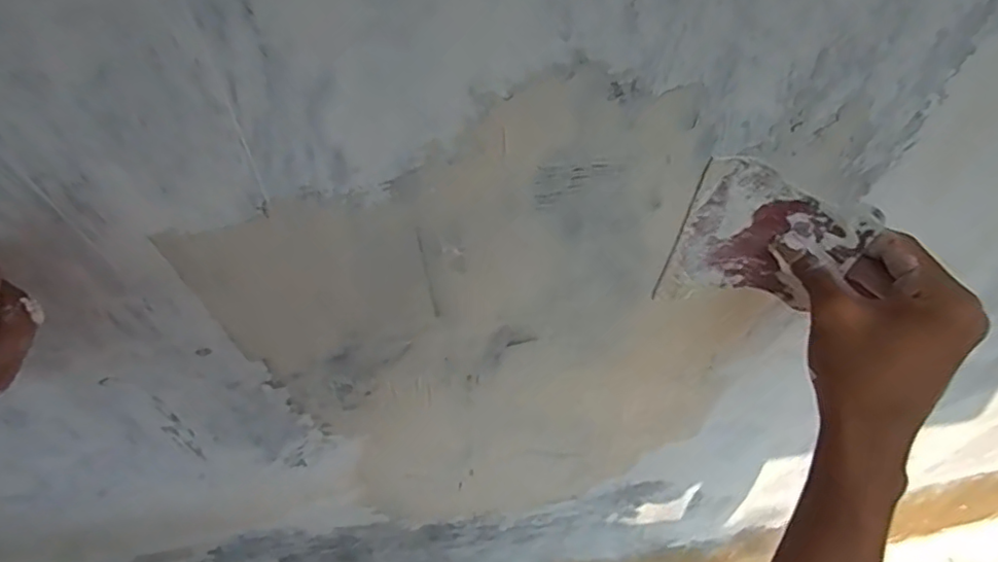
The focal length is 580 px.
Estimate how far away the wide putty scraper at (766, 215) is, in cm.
35.9
